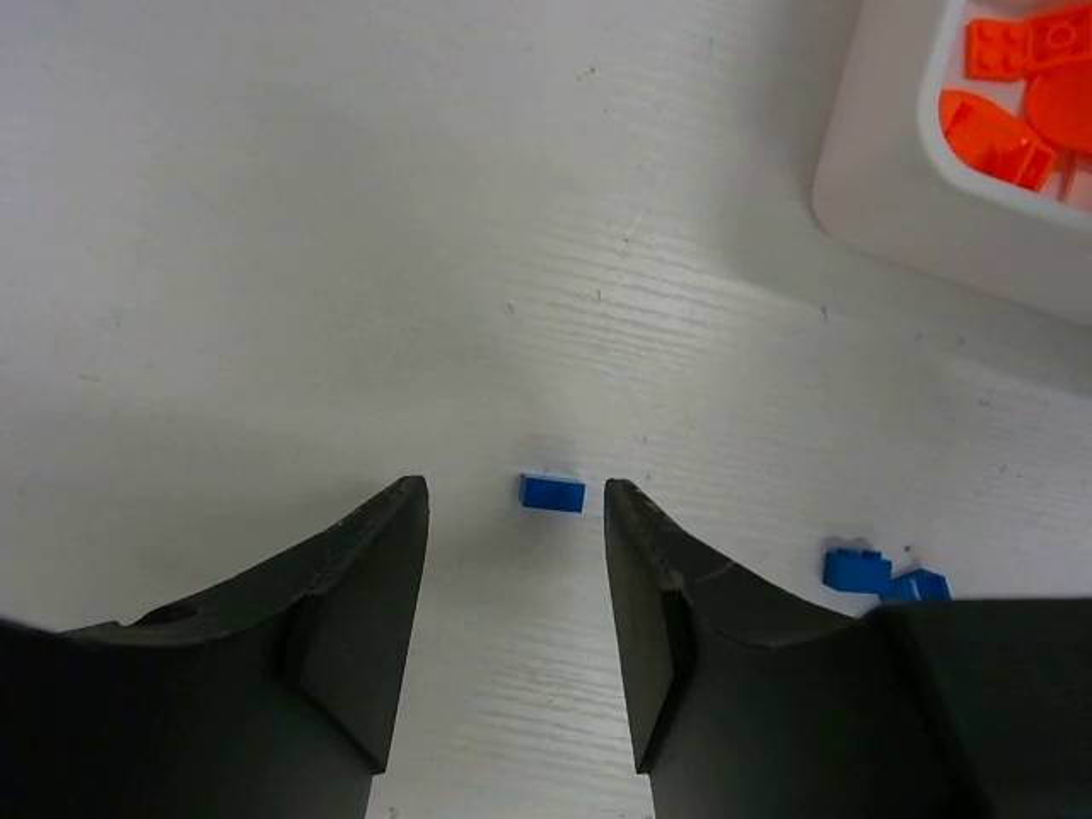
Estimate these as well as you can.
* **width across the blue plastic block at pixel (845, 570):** 1 cm
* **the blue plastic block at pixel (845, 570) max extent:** 2 cm
